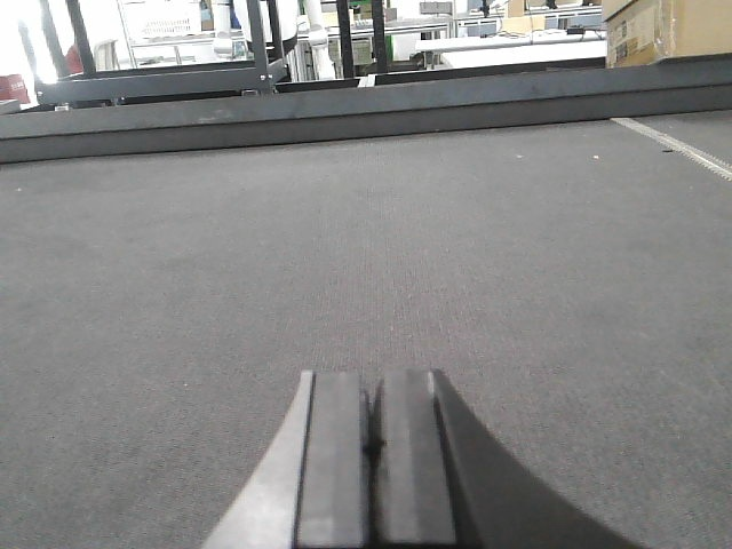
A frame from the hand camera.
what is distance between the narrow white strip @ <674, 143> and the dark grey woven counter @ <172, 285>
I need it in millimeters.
around 651 mm
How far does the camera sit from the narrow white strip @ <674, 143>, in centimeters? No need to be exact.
around 75 cm
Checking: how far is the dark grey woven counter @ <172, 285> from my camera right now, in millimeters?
around 496 mm
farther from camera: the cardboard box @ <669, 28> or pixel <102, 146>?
pixel <102, 146>
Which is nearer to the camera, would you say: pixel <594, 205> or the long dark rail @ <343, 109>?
pixel <594, 205>
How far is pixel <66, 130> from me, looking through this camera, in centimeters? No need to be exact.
around 94 cm
